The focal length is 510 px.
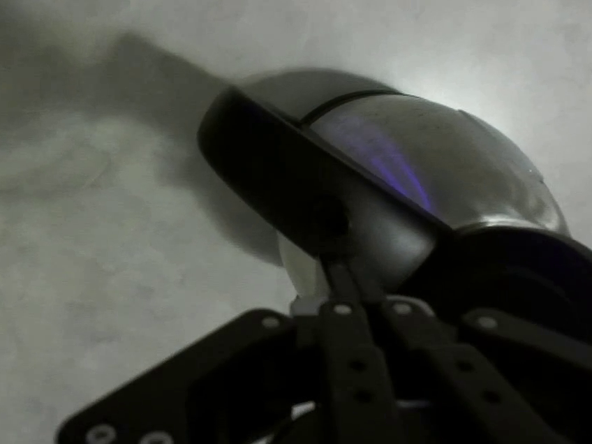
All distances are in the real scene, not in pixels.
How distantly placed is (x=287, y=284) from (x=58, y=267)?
0.199m

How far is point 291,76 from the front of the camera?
1.293ft

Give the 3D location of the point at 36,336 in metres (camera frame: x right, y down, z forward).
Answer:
(-0.236, 0.105, 0.447)

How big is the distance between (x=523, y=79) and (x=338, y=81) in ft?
0.460

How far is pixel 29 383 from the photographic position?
46.2 centimetres

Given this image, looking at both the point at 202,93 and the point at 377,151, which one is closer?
the point at 377,151

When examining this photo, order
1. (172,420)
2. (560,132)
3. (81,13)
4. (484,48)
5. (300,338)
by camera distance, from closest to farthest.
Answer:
(172,420)
(300,338)
(81,13)
(484,48)
(560,132)

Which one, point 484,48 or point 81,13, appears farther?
point 484,48

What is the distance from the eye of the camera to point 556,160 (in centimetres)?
43.3

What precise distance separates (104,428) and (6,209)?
389 mm

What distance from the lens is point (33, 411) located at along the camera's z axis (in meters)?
0.472

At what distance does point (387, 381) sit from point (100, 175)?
36.3 centimetres

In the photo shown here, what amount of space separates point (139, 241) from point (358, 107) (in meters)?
0.218

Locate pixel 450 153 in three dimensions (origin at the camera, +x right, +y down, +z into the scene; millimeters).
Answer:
(72, -32, 247)

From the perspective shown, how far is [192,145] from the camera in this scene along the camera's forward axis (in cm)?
40.4

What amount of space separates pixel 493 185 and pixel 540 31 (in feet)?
0.758

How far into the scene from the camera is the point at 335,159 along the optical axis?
0.198m

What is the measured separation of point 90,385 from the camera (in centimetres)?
46.8

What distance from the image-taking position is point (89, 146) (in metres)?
0.398

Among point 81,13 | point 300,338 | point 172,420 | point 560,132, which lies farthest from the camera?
point 560,132

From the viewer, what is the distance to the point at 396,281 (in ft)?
0.651

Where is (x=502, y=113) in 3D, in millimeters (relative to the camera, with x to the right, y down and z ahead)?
(160, -85, 417)

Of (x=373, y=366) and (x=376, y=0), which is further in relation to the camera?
(x=376, y=0)
